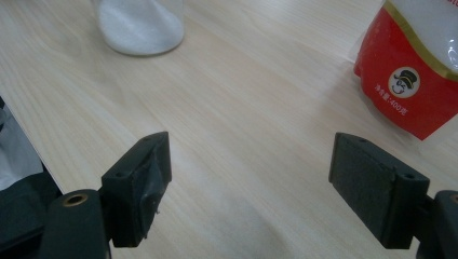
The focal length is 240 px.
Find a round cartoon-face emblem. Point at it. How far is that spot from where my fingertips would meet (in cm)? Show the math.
Where the fingertips would meet: pixel (247, 143), depth ≈ 11.2 cm
Round cartoon-face emblem: pixel (404, 78), depth ≈ 16.6 cm
Forward = object depth - fingertip depth = 16.6 - 11.2 = 5.4 cm
Right of the fingertips ≈ 11.7 cm
Down from the fingertips ≈ -4.3 cm
Straight-line distance = sqrt(forward^2 + right^2 + down^2) = sqrt(5.4^2 + 11.7^2 + (-4.3)^2) = 13.6 cm
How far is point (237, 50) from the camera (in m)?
0.244
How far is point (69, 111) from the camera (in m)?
0.171
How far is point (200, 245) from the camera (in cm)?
12.4
